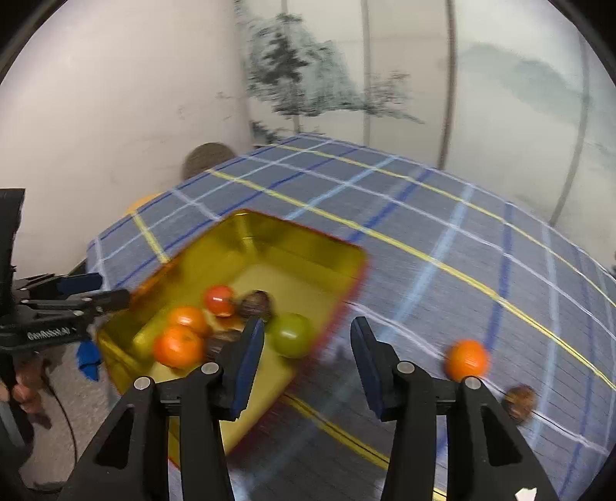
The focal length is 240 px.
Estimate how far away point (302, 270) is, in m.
0.267
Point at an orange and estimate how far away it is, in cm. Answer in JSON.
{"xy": [467, 357], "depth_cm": 14.4}
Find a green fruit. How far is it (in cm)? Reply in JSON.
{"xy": [292, 331], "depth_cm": 17.6}
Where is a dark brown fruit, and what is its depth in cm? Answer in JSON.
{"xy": [255, 303], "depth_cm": 21.1}
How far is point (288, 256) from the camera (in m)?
0.283
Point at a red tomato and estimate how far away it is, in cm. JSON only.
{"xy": [219, 296], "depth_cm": 21.4}
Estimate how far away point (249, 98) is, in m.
1.421
